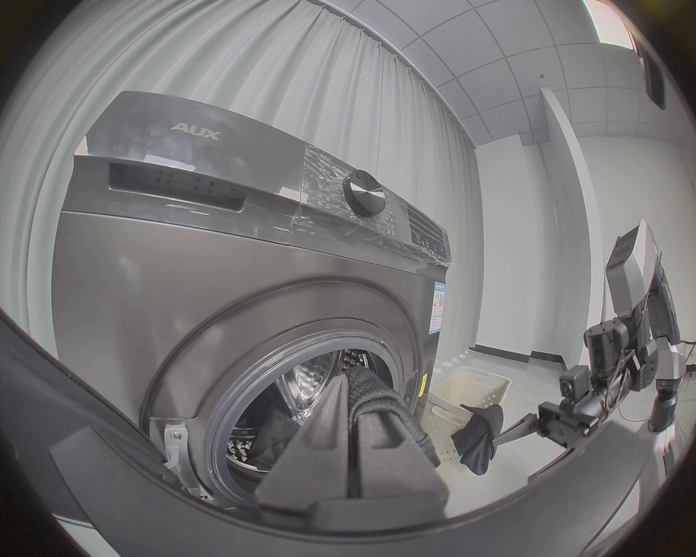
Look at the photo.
How far back from the lens is the spot at (500,274)?
(A) 187.9cm
(B) 281.2cm
A
How far back from the lens is the spot at (276,371)?
(A) 7.9cm
(B) 16.9cm
B
How far back from the lens is the spot at (413,200)?
(A) 63.4cm
(B) 112.8cm
B
How far back from the lens is the spot at (231,418)?
(A) 8.2cm
(B) 13.7cm
B
How far back from the lens is the spot at (227,431)?
(A) 3.3cm
(B) 6.6cm
(C) 13.3cm
C
How far back from the lens is the spot at (489,351)?
(A) 49.1cm
(B) 95.5cm
(C) 185.9cm
(D) 361.6cm
C
distance from camera to the spot at (463,234)?
(A) 105.6cm
(B) 165.1cm
B
Not the pixel distance, the real one: how far is the spot at (489,351) from the spot at (463,234)?
(A) 32.6cm
(B) 69.0cm
(C) 146.0cm
(D) 308.9cm
C
